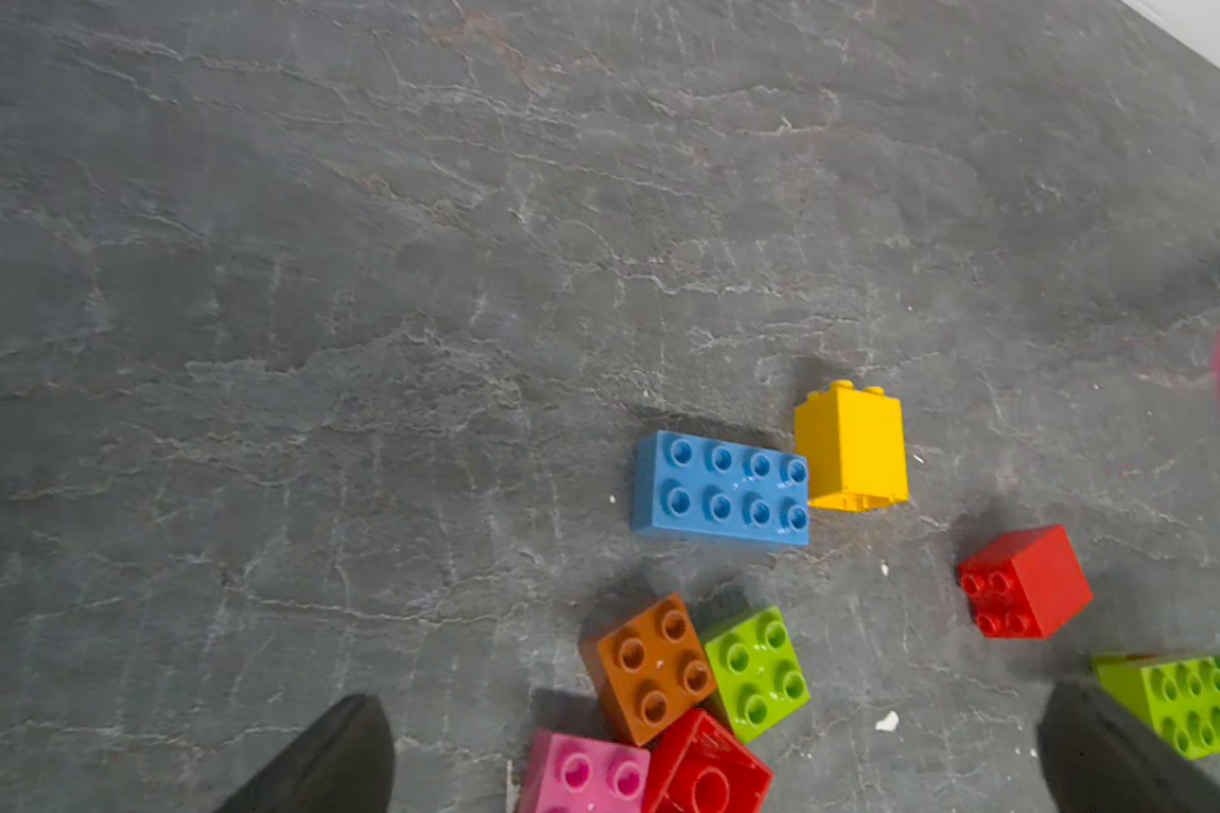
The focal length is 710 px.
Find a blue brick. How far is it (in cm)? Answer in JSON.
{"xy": [711, 489], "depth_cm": 25.2}
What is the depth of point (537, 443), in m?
0.248
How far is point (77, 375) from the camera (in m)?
0.196
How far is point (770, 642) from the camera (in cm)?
24.4
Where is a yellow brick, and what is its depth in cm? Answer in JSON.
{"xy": [846, 422], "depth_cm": 27.5}
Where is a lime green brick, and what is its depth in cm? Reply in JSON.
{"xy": [761, 687], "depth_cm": 23.8}
